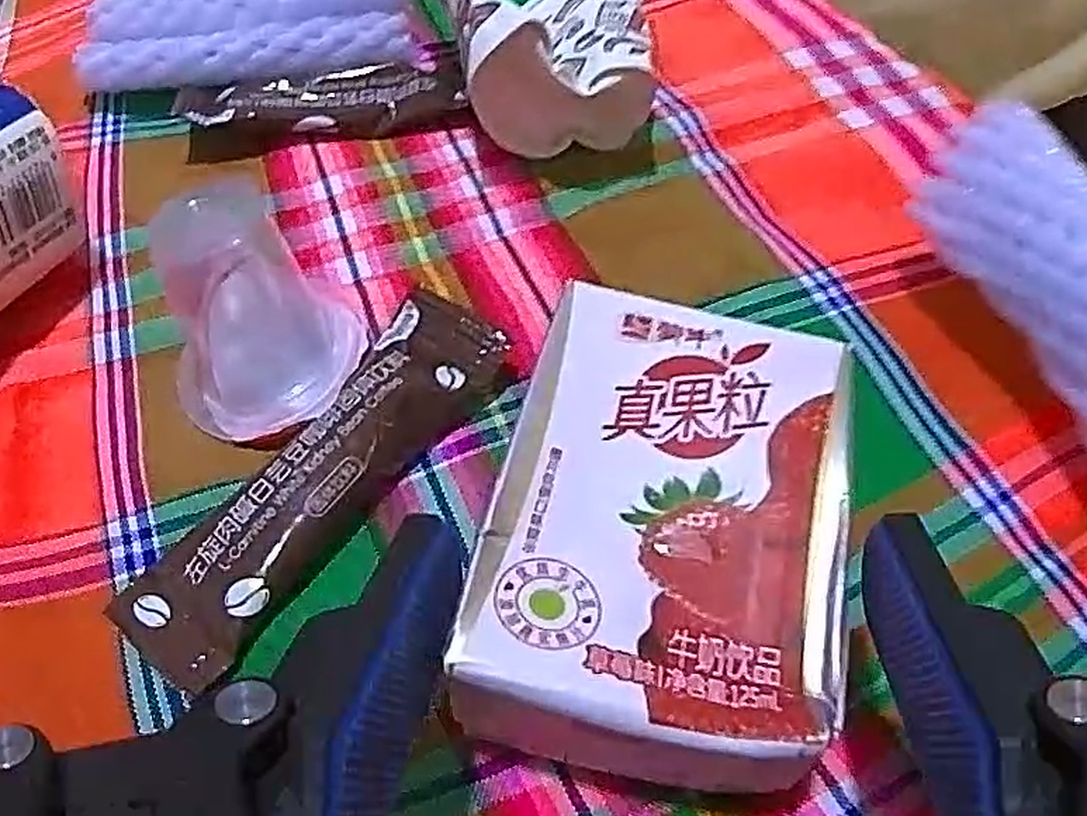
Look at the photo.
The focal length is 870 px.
**The strawberry milk carton at (x=678, y=519) — how wide is it in reality?**
2.0 inches

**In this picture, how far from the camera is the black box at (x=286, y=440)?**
not in view

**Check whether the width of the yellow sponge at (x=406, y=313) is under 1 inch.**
yellow sponge not visible

